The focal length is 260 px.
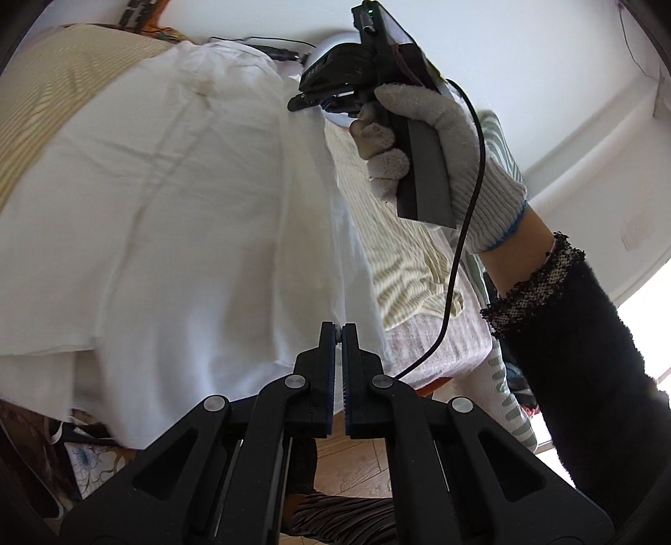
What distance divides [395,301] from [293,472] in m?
0.390

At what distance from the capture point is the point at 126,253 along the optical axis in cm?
10.5

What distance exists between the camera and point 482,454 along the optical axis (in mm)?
42

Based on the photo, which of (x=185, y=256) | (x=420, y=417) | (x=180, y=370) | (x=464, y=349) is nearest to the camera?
(x=420, y=417)

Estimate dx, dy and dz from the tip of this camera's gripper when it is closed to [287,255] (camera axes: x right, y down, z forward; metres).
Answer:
(-0.035, -0.042, 0.062)

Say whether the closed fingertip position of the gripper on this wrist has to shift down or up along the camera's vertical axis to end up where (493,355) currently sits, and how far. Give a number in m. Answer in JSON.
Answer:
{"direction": "down", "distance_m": 0.192}

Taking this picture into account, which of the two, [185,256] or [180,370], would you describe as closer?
[180,370]

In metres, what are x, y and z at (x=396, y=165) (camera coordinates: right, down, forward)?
(0.042, -0.067, 0.163)

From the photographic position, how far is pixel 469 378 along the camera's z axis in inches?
21.16

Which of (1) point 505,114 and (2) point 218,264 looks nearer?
(2) point 218,264

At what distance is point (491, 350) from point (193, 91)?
2.512 feet

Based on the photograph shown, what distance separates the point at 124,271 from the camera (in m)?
0.099

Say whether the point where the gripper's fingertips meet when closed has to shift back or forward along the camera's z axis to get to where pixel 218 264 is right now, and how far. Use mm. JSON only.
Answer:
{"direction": "forward", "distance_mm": 21}

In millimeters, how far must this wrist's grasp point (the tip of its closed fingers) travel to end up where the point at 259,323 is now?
53

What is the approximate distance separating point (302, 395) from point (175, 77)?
366 millimetres

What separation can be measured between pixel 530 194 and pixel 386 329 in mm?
1228

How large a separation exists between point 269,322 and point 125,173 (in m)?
0.148

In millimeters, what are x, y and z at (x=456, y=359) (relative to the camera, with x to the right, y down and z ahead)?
(183, 143, 338)

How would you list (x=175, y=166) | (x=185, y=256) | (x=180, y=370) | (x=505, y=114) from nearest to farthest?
(x=180, y=370) < (x=185, y=256) < (x=175, y=166) < (x=505, y=114)

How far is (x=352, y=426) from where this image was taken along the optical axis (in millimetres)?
64

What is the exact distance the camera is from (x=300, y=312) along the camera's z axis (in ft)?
0.558

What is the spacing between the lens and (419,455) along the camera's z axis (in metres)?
0.046

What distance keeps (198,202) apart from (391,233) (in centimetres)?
28.3

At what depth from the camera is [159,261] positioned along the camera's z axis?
0.121 metres

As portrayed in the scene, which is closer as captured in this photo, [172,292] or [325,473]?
[172,292]

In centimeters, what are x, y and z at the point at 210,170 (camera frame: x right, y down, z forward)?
(-10.7, -8.1, 19.5)

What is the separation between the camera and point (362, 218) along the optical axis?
1.150 feet
